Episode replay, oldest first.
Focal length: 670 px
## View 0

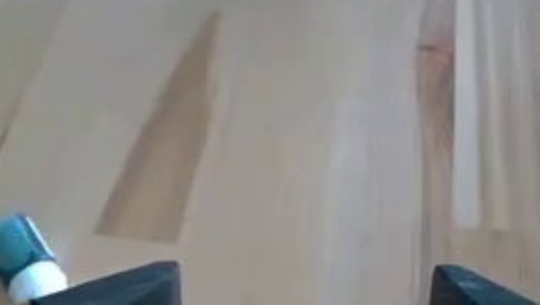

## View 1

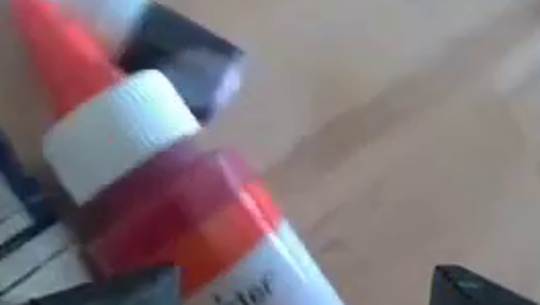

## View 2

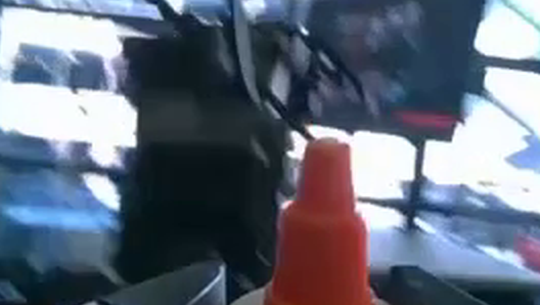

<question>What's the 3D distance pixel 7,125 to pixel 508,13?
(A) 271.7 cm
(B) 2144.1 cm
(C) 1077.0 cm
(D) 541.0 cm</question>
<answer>(A) 271.7 cm</answer>
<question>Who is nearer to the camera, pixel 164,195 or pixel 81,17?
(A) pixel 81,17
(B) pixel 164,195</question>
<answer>(B) pixel 164,195</answer>
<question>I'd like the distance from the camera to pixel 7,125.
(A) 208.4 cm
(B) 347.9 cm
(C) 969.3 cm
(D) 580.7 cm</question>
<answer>(B) 347.9 cm</answer>
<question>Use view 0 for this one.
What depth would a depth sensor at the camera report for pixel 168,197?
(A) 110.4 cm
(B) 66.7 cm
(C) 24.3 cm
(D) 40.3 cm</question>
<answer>(C) 24.3 cm</answer>
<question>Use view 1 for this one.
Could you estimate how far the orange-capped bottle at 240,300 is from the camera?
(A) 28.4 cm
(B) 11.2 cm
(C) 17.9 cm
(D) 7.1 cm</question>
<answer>(B) 11.2 cm</answer>
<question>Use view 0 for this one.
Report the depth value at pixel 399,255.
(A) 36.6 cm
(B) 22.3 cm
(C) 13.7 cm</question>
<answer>(B) 22.3 cm</answer>
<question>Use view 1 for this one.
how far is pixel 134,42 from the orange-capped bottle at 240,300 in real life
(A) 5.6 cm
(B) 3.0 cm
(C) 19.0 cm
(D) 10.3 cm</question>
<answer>(A) 5.6 cm</answer>
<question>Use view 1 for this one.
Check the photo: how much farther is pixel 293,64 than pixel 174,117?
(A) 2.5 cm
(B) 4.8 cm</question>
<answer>(B) 4.8 cm</answer>
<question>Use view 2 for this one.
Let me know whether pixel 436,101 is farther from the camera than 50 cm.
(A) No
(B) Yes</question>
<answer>(B) Yes</answer>
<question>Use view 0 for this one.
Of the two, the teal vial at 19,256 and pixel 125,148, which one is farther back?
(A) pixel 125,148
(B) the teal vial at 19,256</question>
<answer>(A) pixel 125,148</answer>
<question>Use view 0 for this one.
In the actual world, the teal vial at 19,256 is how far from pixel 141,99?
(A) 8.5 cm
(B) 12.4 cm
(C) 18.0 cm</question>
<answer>(A) 8.5 cm</answer>
